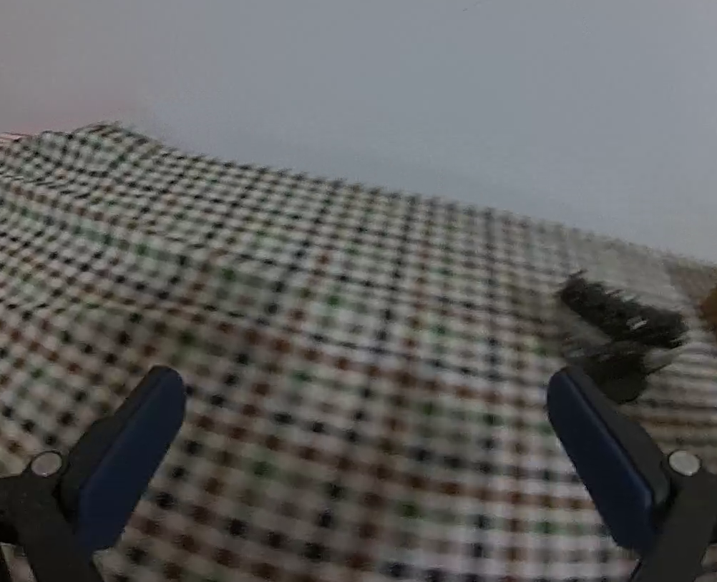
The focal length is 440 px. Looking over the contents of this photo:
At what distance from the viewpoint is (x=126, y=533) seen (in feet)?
0.383

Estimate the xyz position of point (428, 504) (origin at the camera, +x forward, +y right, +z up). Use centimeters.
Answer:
(14.3, 2.5, -7.8)

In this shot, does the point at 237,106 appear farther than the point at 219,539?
Yes

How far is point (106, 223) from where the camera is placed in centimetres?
22.2

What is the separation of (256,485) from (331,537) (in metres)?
0.032

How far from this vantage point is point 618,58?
0.736ft

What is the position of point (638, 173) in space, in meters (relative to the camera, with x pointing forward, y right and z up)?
(0.272, 0.211, 0.083)

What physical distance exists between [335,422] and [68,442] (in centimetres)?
10.7

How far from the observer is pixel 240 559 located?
0.120 meters

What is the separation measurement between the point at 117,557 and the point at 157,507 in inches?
0.98

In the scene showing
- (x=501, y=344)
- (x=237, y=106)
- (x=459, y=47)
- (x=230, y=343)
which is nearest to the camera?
(x=230, y=343)

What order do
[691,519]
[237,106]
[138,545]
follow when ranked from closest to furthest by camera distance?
[691,519] < [138,545] < [237,106]

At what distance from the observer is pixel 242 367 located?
177 millimetres

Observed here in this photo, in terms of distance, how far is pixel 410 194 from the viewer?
0.301 meters

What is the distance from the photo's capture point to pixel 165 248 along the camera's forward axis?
21.5cm

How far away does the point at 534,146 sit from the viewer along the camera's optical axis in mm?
277

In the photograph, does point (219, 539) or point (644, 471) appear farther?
point (219, 539)

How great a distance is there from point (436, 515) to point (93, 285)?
0.190m

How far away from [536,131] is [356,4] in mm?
149

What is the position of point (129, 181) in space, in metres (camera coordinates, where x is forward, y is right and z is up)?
(0.269, -0.160, 0.072)

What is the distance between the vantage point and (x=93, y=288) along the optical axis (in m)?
0.194

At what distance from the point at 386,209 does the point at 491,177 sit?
83 mm

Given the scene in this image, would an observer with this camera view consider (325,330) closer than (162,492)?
No
